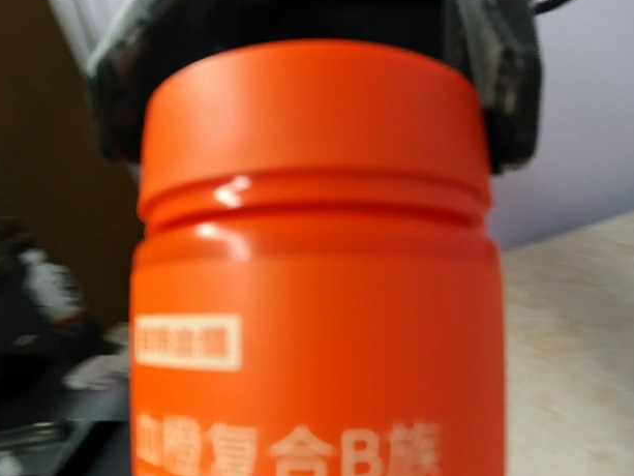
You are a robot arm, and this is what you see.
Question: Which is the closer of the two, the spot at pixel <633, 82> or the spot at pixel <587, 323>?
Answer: The spot at pixel <587, 323>.

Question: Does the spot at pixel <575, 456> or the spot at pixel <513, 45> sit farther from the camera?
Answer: The spot at pixel <575, 456>.

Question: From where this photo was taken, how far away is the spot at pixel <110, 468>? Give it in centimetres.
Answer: About 61.1 centimeters.

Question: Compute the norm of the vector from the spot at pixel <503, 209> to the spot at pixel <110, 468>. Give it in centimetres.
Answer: About 65.2 centimeters.

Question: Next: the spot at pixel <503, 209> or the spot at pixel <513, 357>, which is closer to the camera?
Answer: The spot at pixel <513, 357>.

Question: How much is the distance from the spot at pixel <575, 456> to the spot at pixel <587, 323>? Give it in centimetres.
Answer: About 18.5 centimeters.

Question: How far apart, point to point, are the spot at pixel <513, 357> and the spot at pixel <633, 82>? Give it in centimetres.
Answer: About 44.9 centimeters.

